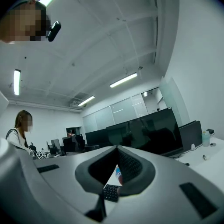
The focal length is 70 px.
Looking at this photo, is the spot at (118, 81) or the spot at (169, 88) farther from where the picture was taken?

the spot at (118, 81)

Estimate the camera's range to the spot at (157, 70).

about 2.42 m

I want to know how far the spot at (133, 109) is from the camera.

about 2.87 m

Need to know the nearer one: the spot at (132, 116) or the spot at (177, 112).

the spot at (177, 112)

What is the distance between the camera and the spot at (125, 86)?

about 3.11 m

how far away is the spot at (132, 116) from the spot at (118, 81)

about 1.63 m

